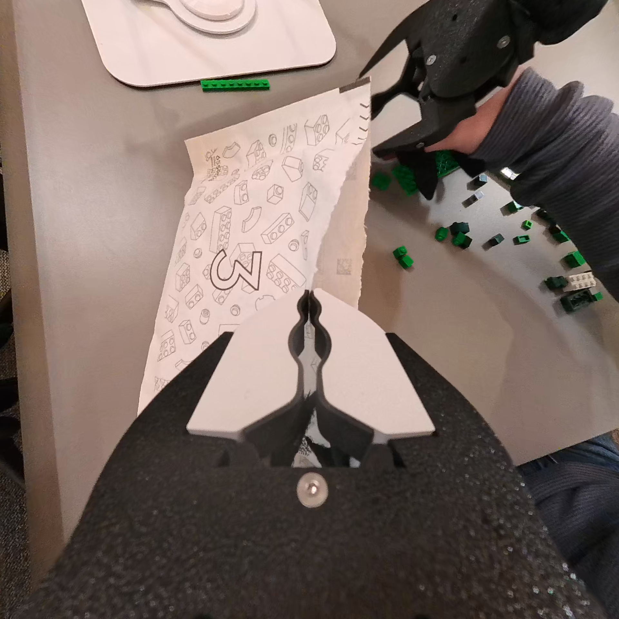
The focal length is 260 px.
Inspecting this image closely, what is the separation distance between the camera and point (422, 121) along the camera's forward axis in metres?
0.189

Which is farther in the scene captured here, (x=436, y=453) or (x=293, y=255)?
(x=293, y=255)

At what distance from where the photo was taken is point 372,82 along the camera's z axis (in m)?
0.212

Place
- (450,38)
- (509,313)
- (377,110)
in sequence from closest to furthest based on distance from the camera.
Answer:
(450,38)
(377,110)
(509,313)

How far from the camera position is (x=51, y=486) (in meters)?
0.178

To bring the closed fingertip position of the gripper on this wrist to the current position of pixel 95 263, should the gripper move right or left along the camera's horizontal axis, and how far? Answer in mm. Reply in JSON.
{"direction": "left", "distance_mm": 169}

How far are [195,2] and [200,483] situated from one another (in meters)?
0.387

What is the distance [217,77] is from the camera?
9.78 inches

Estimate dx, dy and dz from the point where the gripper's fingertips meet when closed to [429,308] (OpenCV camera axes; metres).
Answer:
(0.117, 0.008, 0.110)

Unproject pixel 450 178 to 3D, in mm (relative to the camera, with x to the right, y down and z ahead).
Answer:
(154, -143, 283)

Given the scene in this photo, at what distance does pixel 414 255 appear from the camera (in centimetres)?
26.0

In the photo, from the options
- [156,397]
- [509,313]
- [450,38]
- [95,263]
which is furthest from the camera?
[509,313]

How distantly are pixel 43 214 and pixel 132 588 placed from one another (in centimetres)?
27.2

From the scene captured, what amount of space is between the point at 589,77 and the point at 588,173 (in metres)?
0.310

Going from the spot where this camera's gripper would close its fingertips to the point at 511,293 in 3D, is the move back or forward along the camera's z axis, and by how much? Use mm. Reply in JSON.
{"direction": "forward", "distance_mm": 130}

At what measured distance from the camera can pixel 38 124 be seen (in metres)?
0.213

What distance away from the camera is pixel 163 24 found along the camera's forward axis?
0.245 m

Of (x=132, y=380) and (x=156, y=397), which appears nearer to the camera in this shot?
(x=156, y=397)

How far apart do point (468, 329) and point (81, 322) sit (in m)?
0.336

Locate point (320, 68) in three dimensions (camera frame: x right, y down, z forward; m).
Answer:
(0.012, -0.255, 0.275)

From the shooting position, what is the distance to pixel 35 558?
0.170 metres

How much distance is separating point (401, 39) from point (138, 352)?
31.1 centimetres

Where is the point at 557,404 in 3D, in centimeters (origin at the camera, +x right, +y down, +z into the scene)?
(25.0, 9.6, 26.2)

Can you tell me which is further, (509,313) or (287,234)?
(509,313)

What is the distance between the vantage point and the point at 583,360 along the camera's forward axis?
277 mm

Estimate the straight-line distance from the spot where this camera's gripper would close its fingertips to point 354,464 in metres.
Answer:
0.158

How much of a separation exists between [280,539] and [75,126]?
324 mm
